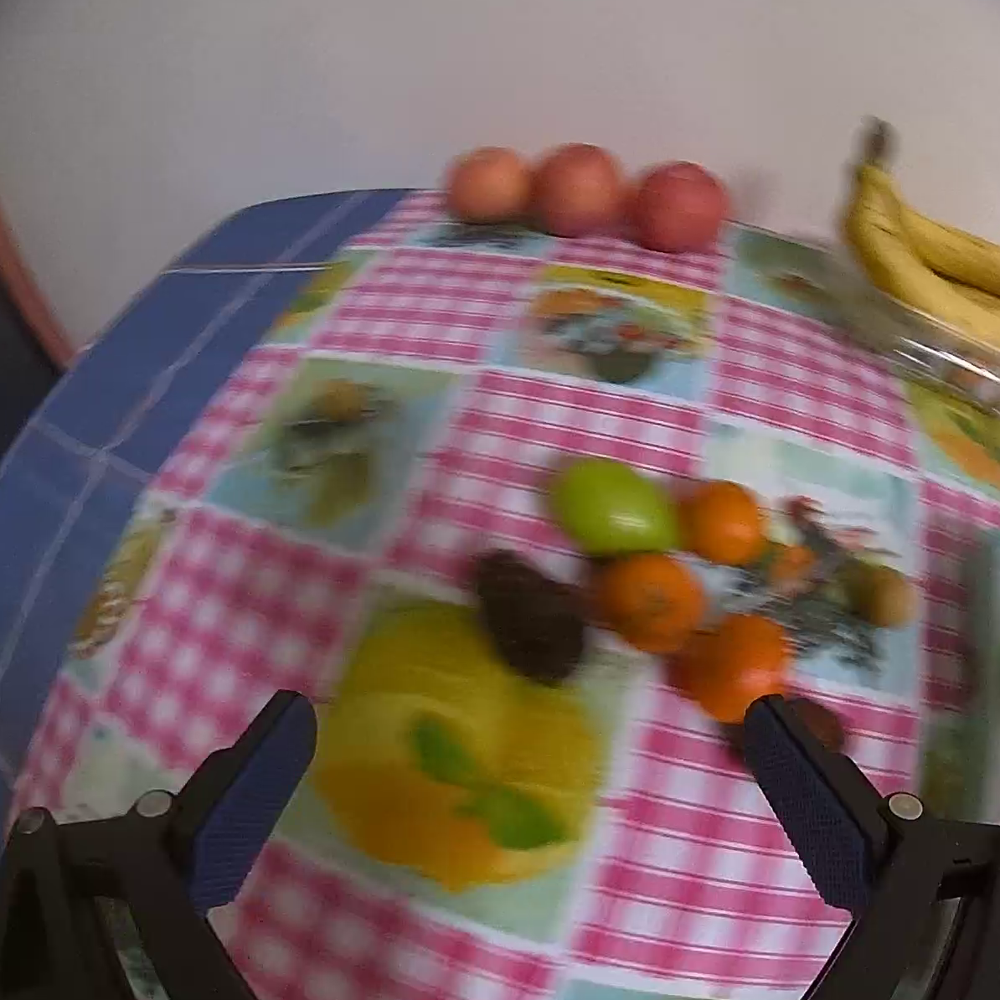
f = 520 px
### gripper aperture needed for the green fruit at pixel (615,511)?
around 0.046 m

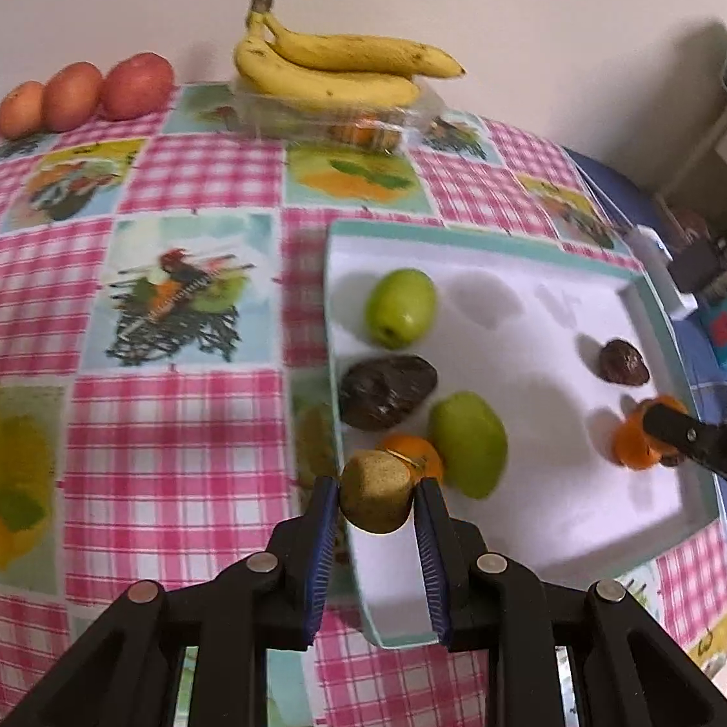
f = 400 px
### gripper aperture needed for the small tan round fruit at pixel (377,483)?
around 0.020 m

